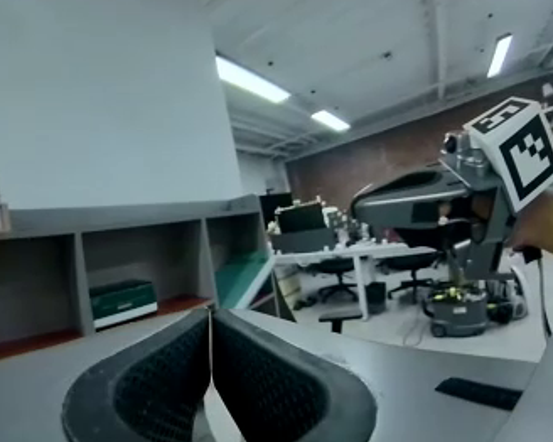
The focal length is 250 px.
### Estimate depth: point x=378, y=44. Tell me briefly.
Point x=378, y=44 sits 273.5 centimeters from the camera.

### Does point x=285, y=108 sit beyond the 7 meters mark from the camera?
no

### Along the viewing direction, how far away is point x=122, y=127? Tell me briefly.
Seen from the camera, point x=122, y=127 lies at a depth of 58.7 centimeters.

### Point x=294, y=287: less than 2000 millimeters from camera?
no

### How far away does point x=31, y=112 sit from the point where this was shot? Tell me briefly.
From the lens, point x=31, y=112 is about 37.3 centimeters away.

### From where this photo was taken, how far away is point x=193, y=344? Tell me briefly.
The range from the camera to point x=193, y=344 is 9.4 centimeters.

